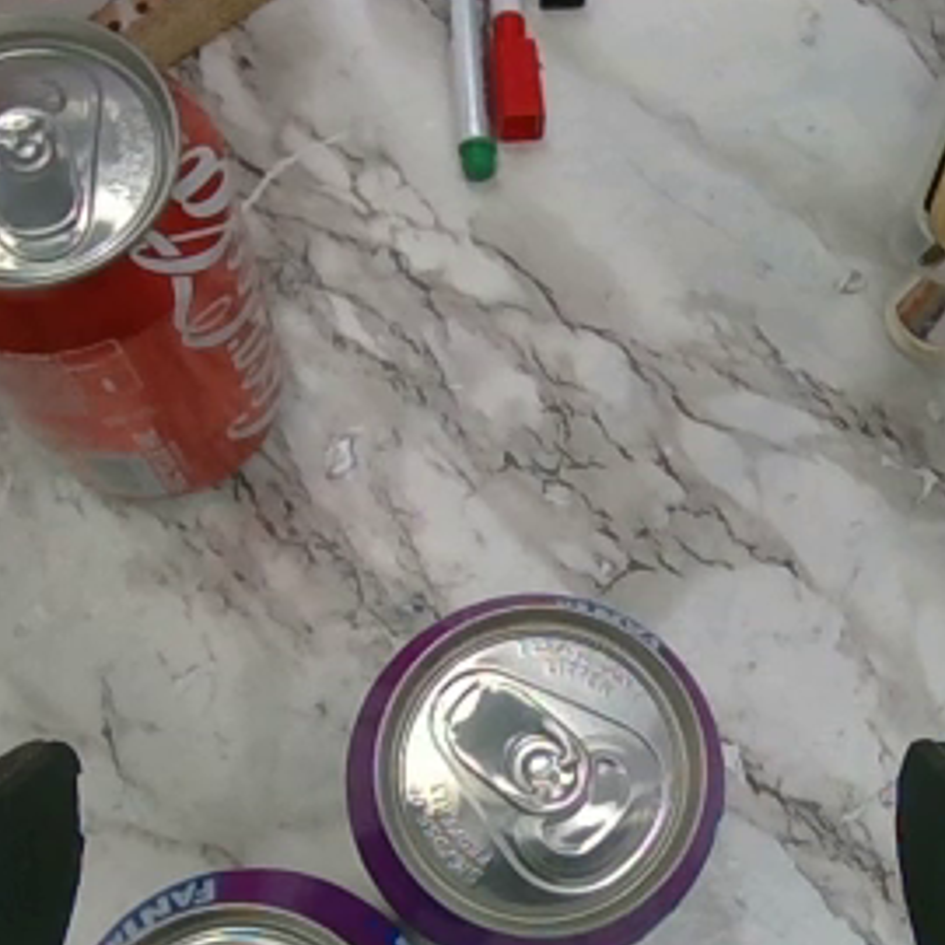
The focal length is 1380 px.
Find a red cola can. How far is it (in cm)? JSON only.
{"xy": [50, 187], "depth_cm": 24.1}
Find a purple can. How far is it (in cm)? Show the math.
Location: (533, 775)
Opposite edges: (402, 916), (667, 652)
Span in pixels = sqrt((667 - 402)**2 + (916 - 652)**2) = 374 px
True span ~ 6.2 cm
Distance = focal length * true span / span in pixels = 1380 * 6.2 / 374 = 22.9 cm
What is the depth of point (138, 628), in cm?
33.9
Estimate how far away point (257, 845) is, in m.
0.329
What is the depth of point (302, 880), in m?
0.227
